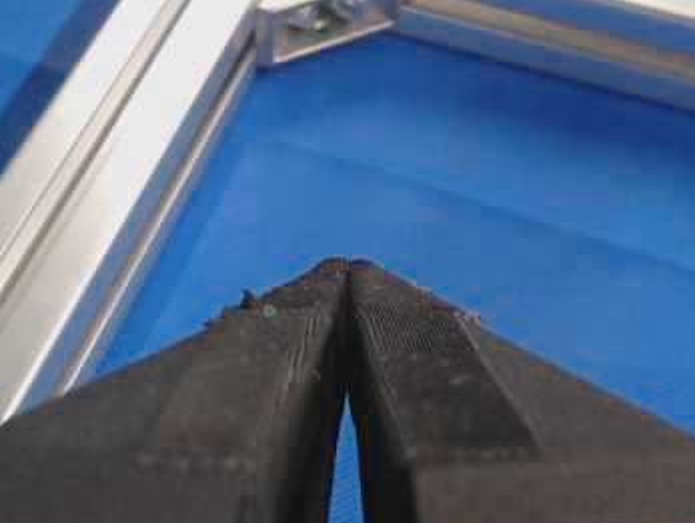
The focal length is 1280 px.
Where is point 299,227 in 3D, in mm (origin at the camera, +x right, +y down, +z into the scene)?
(-11, -8, 292)

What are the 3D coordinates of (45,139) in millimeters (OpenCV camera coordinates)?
(-64, -26, 267)

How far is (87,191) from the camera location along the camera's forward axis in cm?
26.8

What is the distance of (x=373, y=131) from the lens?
31.5cm

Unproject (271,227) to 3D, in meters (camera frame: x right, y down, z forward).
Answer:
(-0.017, -0.008, 0.292)

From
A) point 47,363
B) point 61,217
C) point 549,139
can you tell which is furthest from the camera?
point 549,139

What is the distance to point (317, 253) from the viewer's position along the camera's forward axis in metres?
0.29

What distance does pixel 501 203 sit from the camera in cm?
30.3

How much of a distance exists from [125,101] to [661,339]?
0.427ft

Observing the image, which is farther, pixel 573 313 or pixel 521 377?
pixel 573 313

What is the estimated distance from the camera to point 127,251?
0.868ft

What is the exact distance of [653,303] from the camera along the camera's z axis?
0.29m

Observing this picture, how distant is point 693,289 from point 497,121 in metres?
0.07

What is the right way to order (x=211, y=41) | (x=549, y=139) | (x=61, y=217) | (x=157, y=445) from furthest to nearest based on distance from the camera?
(x=549, y=139), (x=211, y=41), (x=61, y=217), (x=157, y=445)

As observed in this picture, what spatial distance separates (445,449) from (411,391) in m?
0.01

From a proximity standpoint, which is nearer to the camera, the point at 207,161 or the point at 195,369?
the point at 195,369

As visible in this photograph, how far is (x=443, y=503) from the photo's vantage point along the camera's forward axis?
0.07m

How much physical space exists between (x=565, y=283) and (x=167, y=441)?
0.22 metres

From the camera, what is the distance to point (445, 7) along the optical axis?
0.33m

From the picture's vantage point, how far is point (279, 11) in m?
0.31

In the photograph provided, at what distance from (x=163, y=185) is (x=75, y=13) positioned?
81 mm

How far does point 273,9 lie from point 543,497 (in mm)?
249

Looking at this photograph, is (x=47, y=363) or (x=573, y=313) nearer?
(x=47, y=363)
